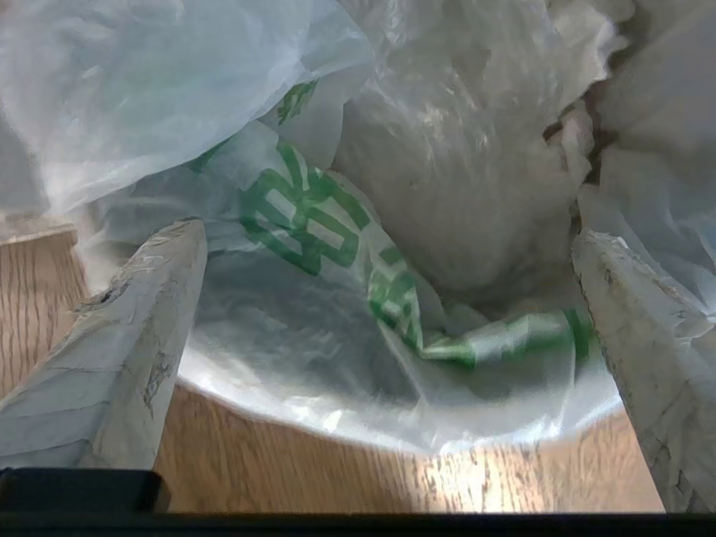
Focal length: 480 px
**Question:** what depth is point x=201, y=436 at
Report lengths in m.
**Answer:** 0.465

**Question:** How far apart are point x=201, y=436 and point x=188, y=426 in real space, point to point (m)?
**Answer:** 0.016

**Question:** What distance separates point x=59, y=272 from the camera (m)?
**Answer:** 0.447

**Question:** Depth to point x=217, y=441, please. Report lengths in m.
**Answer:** 0.465

